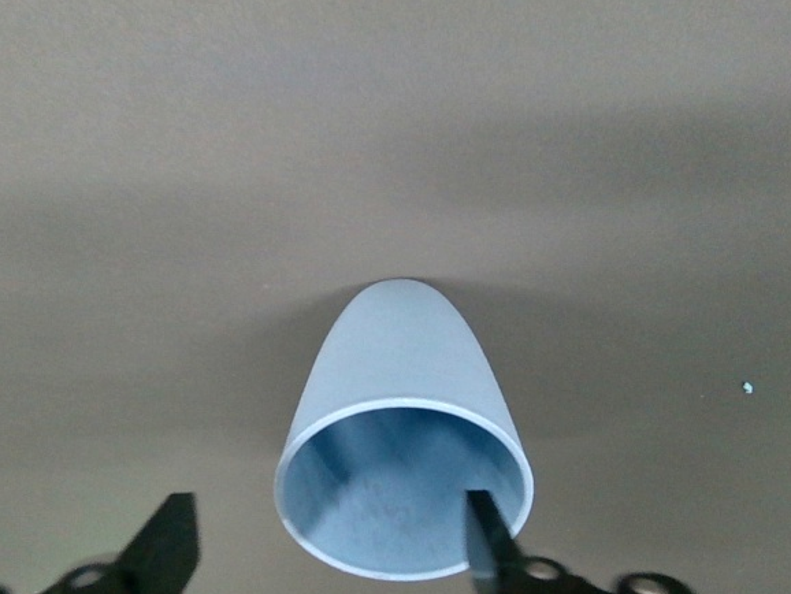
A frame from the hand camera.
What vertical offset, in the gripper frame, lies between the light-blue cup @ 396,396 and the gripper's approach axis? Reply in plain English.

Jog 48 mm up.

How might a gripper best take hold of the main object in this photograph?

It could place one finger inside the opening and the other outside, then close gently on the rim of the cup.

Which way should I jog the tool to line it up with the light-blue cup @ 396,396, left or right? Reply in plain English.

right

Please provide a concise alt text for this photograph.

A pale blue cup with an open rim is seen from above on a plain grey surface, with dark gripper fingers at the lower edge.

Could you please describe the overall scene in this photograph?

A smooth, light-blue cup rests on a plain grey surface, with its open mouth facing the lower part of the view and soft shadows around it. Two black gripper fingers enter from the bottom edge, one of them overlapping the cup's rim. A tiny pale speck lies on the surface to the right.

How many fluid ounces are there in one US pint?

One US pint contains 16 US fluid ounces.

